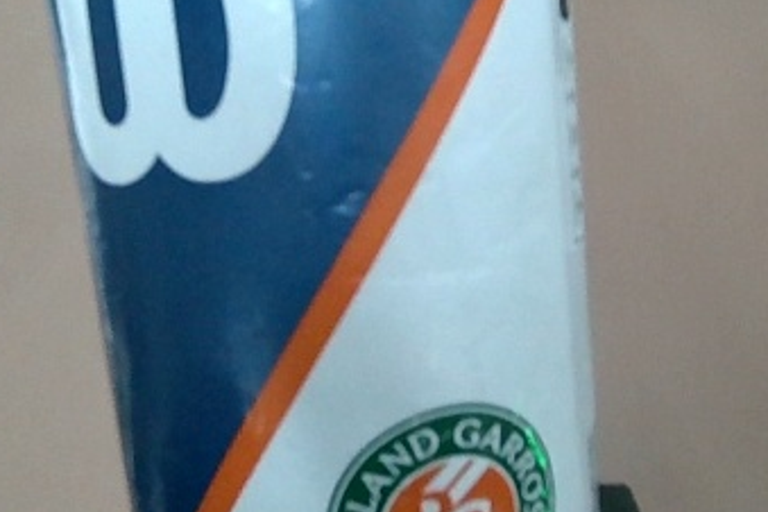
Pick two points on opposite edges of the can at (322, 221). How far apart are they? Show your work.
Real size ≈ 6.3 cm
Edge pixels: (90, 234), (579, 207)
Apparent size = √((579 − 90)² + (234 − 207)²) = 490 px
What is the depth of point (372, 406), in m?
0.103
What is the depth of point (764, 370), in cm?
40.1
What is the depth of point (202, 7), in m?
0.096
